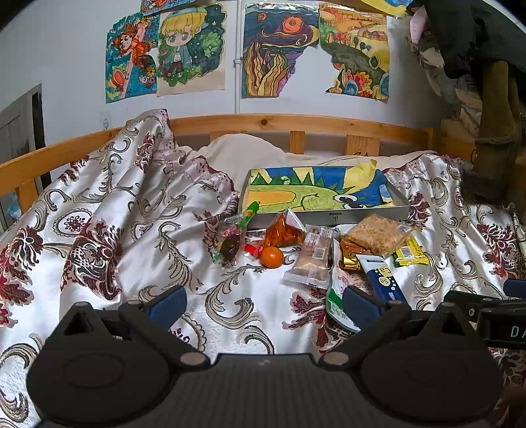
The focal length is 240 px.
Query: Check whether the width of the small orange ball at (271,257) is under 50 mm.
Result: Yes
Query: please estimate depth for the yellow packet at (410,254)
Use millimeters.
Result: Approximately 326 mm
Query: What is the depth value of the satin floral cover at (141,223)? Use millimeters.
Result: Approximately 436 mm
